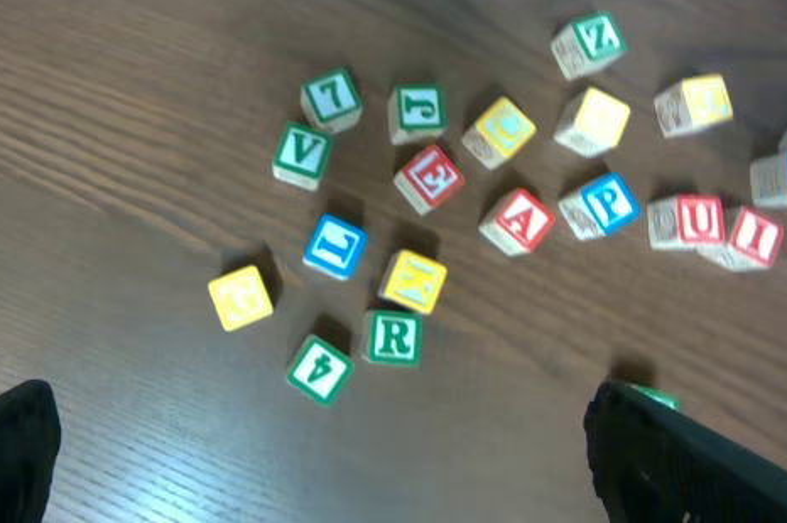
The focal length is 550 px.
If I poke the yellow-faced cube @ (237, 289) on its left side, will it slide toward the centre of the photo?
yes
If I exchange the positions of the yellow-faced cube @ (237, 289) and the yellow cube @ (412, 280), which way does the yellow-faced cube @ (237, 289) travel in this photo, right or left?
right
From the camera's view, if a tape measure were pulled out from the gripper to reach the yellow cube @ (412, 280), which way would it extend, left or right?
right
